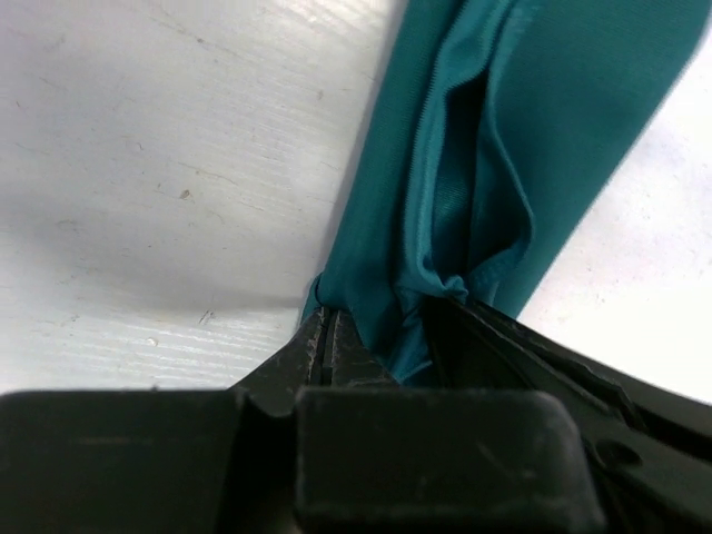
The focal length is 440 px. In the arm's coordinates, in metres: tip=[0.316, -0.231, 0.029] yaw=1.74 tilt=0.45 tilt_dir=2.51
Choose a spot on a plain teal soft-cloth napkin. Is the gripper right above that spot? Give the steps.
Plain teal soft-cloth napkin: at (513, 105)
Spot straight below the gripper: (323, 302)
Error right in the picture ≈ 0.055 m
Error up in the picture ≈ 0.068 m
Picture right, in the arm's axes = (cos(yaw), sin(yaw)) = (cos(1.74), sin(1.74)) = (-0.168, 0.986)
Picture up, in the arm's axes = (-sin(yaw), cos(yaw)) = (-0.986, -0.168)
Move = error right × picture right + error up × picture up = 0.055 × (-0.168, 0.986) + 0.068 × (-0.986, -0.168) = (-0.076, 0.043) m
New position = tip + move = (0.316, -0.231) + (-0.076, 0.043) = (0.240, -0.188) m
Distance to move = √((-0.076)² + 0.043²) = 0.087 m
Lined up (within 0.02 m)? 0.087 ≥ 0.02, so no
